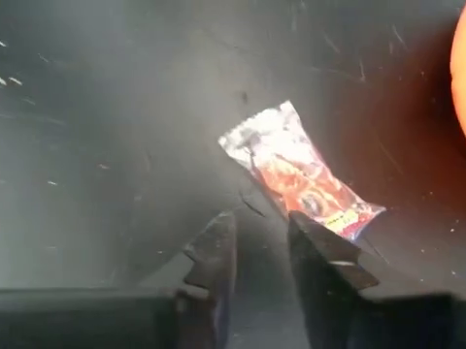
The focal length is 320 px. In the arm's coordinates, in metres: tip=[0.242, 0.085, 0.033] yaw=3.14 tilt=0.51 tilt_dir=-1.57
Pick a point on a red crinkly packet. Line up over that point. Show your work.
Red crinkly packet: at (297, 184)
Where the gripper would land: (256, 223)
Gap right in the image ≈ 0.021 m
Gap up in the image ≈ 0.019 m
Image right, in the arm's axes = (cos(yaw), sin(yaw)) = (cos(3.14), sin(3.14)) = (-1.000, 0.002)
Image up, in the arm's axes = (-sin(yaw), cos(yaw)) = (-0.002, -1.000)
Move = gap right · image right + gap up · image up = 0.021 · (-1.000, 0.002) + 0.019 · (-0.002, -1.000) = (-0.021, -0.019) m
New position = tip + move = (0.242, 0.085) + (-0.021, -0.019) = (0.221, 0.066) m
Length of the move = √((-0.021)² + (-0.019)²) = 0.028 m
Lined up to begin with (within 0.02 m)? 0.028 ≥ 0.02, so no
